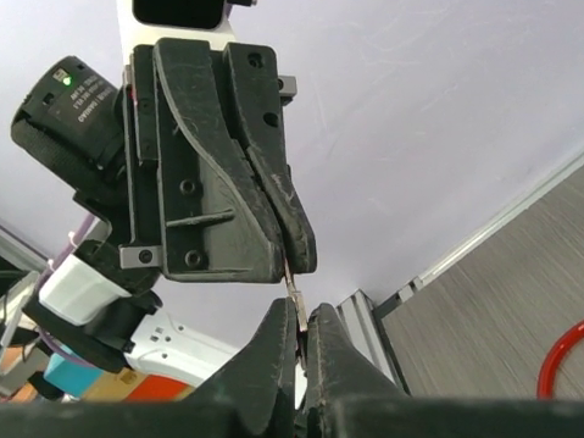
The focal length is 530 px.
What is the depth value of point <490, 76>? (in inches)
28.3

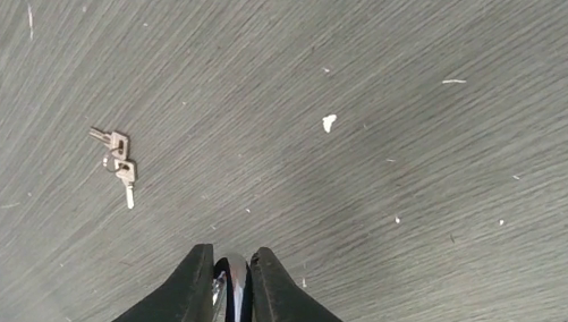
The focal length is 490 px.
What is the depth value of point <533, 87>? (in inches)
8.5

